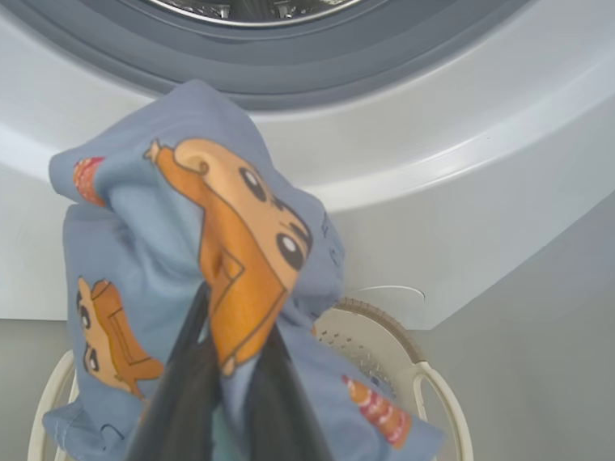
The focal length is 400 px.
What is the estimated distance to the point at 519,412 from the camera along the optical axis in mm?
497

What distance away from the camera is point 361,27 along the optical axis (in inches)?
8.55

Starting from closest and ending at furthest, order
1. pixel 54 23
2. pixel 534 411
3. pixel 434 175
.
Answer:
pixel 54 23
pixel 434 175
pixel 534 411

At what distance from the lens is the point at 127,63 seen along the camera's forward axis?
18.8 centimetres

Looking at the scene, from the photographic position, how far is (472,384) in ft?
1.637

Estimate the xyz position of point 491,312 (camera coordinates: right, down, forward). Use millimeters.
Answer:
(239, 108, 571)

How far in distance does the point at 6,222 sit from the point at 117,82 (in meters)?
0.136

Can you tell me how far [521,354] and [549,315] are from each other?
0.293ft

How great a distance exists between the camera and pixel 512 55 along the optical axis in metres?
0.231

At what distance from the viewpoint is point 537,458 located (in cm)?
46.9

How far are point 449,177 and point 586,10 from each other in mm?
112

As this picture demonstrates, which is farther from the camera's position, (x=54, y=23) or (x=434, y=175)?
(x=434, y=175)

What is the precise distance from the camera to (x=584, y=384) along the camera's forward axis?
0.546 metres

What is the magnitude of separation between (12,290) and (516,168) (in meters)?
0.410

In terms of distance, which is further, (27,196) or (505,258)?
(505,258)

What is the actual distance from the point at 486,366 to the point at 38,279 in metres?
0.503

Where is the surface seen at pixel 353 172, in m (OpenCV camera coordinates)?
(0.031, -0.040, 0.283)

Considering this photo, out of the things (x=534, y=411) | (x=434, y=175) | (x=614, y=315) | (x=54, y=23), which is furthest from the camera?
(x=614, y=315)

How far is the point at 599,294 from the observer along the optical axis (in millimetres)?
652

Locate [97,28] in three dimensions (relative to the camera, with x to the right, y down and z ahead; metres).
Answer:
(-0.098, -0.096, 0.171)

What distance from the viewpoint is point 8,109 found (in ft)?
0.627

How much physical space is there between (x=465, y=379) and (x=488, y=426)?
0.168 ft
